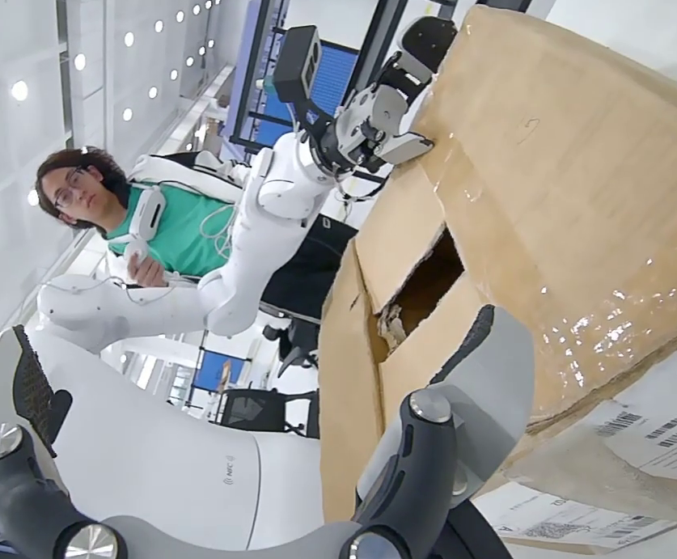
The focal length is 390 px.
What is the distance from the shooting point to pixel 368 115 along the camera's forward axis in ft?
1.327

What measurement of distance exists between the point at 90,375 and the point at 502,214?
0.476 m

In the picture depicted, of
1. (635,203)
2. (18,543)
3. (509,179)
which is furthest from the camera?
(509,179)

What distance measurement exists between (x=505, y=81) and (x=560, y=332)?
0.172 m

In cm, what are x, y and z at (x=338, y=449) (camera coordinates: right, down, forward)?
(-0.3, 15.7, 35.6)

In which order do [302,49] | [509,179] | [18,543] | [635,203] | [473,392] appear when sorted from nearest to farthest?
[18,543] → [473,392] → [635,203] → [509,179] → [302,49]

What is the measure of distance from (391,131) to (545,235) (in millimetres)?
236

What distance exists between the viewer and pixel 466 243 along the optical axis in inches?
10.59

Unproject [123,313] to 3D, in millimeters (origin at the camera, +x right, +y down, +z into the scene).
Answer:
(-366, 60, 594)

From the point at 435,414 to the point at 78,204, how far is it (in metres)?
1.228

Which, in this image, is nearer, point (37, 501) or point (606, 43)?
point (37, 501)

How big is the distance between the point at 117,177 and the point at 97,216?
133 millimetres

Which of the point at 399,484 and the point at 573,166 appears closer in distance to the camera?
the point at 399,484

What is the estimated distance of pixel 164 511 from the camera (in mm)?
397

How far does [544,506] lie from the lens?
0.231 meters

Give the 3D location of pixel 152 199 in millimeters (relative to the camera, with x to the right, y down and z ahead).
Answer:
(-540, -228, 1038)

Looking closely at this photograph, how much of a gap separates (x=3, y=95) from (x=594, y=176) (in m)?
4.843

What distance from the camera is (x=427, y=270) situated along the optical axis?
45.1 centimetres

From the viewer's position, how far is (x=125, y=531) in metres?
0.054

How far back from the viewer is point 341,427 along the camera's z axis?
0.360m

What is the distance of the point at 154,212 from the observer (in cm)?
105.3

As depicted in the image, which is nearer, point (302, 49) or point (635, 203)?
point (635, 203)

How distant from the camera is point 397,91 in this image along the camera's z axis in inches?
16.53
